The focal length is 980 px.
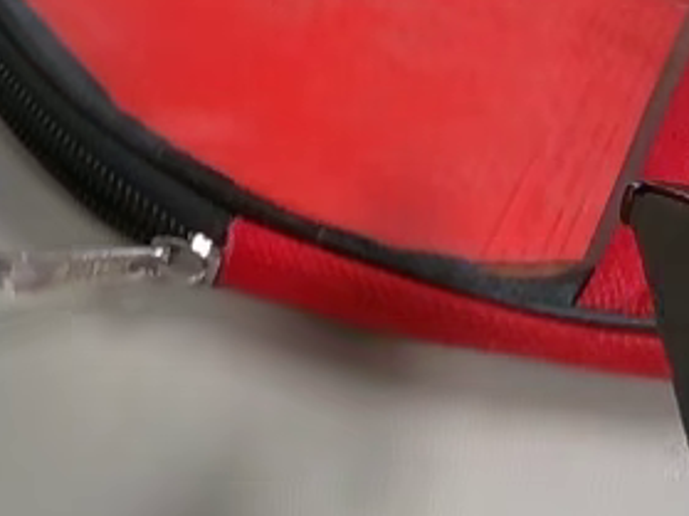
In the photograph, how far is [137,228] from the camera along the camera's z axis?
145mm

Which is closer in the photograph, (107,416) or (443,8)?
(107,416)

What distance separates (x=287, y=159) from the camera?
15.2 cm

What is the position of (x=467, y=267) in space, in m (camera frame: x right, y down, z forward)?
(0.018, 0.001, 0.147)

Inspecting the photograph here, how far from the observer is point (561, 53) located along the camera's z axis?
184 millimetres

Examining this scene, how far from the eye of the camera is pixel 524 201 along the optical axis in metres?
0.161

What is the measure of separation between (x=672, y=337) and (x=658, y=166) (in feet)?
0.249

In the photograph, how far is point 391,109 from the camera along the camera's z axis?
166 millimetres

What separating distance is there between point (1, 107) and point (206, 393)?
0.195 feet

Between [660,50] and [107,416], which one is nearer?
[107,416]

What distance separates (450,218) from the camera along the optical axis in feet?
0.503

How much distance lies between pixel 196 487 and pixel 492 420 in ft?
0.144

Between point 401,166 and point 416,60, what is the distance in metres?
0.027

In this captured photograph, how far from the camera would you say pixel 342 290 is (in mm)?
142

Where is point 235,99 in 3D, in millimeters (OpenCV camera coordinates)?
(-17, -25, 153)

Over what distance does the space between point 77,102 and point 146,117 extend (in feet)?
0.036

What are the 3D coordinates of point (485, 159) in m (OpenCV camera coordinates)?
(0.023, -0.017, 0.164)

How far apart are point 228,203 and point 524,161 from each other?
0.176 ft

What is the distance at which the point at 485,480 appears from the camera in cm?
14.1

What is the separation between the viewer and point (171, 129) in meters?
0.148
